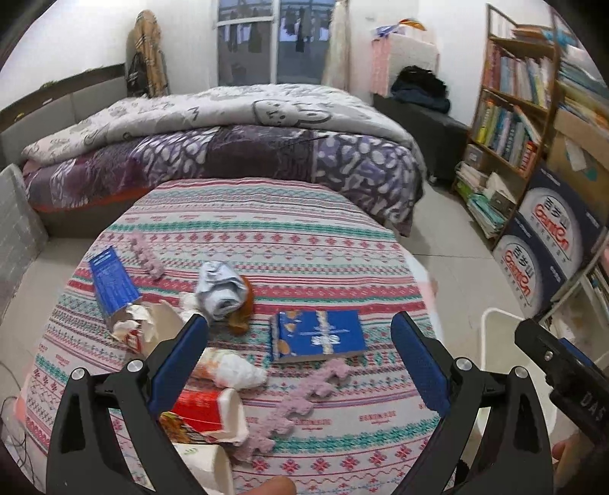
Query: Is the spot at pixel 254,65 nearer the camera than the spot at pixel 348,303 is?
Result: no
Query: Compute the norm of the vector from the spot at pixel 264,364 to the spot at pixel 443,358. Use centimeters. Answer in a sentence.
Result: The estimated distance from the spot at pixel 443,358 to the spot at pixel 264,364 is 21.1 centimetres.
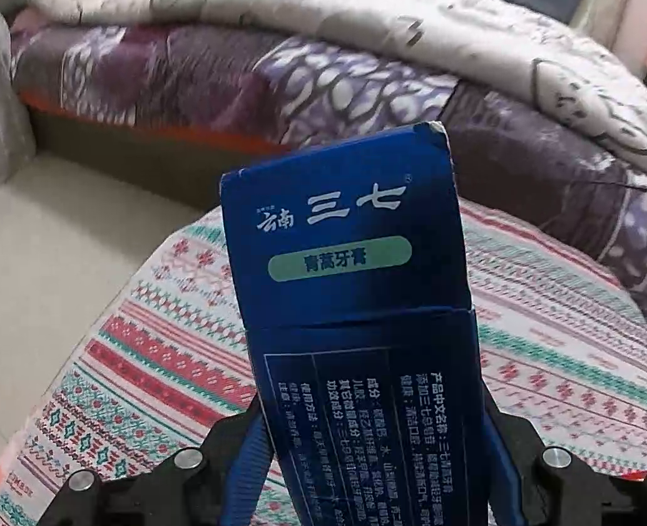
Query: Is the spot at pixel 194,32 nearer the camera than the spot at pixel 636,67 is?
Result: yes
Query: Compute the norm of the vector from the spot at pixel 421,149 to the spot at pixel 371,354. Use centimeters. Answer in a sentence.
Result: The estimated distance from the spot at pixel 371,354 to the spot at pixel 421,149 is 4.6 centimetres.
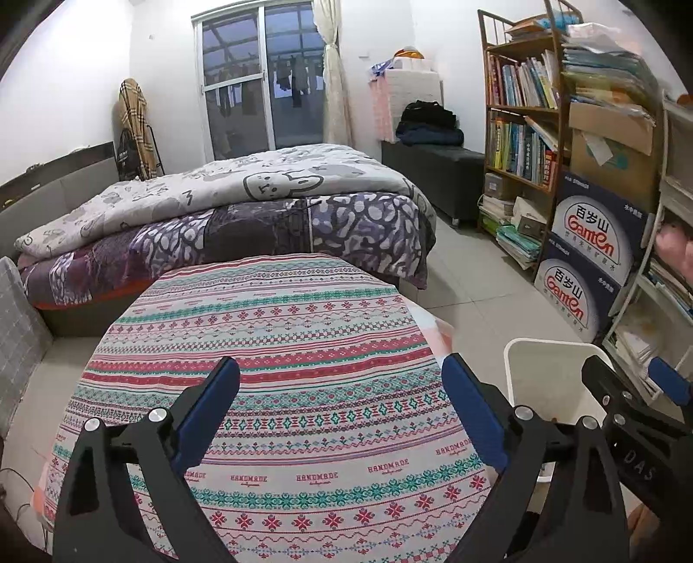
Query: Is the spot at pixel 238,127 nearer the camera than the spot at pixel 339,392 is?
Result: no
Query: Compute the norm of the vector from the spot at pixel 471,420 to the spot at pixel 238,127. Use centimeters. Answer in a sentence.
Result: The estimated distance from the spot at pixel 238,127 to the spot at pixel 471,420 is 286.9 centimetres.
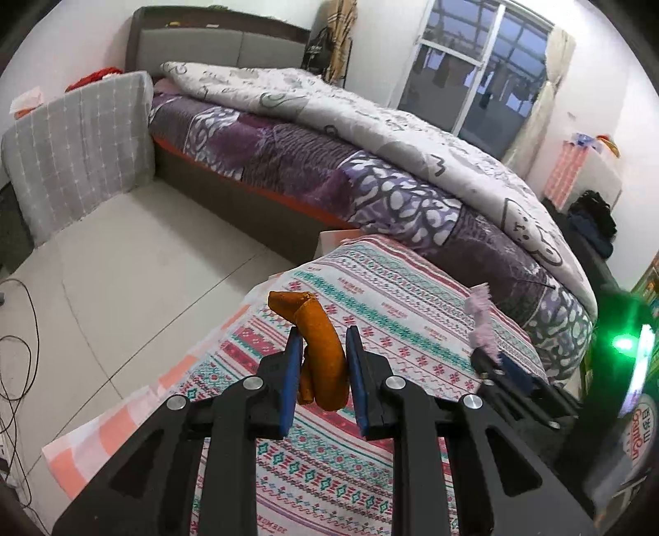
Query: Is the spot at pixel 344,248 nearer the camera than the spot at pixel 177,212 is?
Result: yes
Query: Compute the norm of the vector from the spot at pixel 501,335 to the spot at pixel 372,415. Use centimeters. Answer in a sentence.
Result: The estimated distance from the spot at pixel 372,415 to the spot at pixel 501,335 is 44.3 centimetres.
